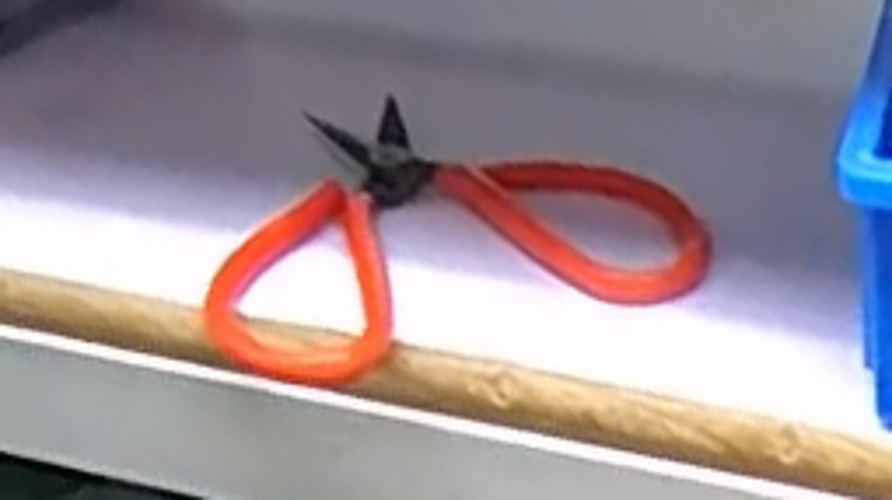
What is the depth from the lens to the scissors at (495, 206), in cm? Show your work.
Edges: (208, 343), (700, 215)
True span parallel to the image plane ≈ 12.2 cm
Span in pixels = √((700 - 208)² + (343 - 215)²) = 508 px
Focal length ≈ 2010 px
Distance = focal length · true span / span in pixels = 2010 · 12.2 / 508 = 48.3 cm
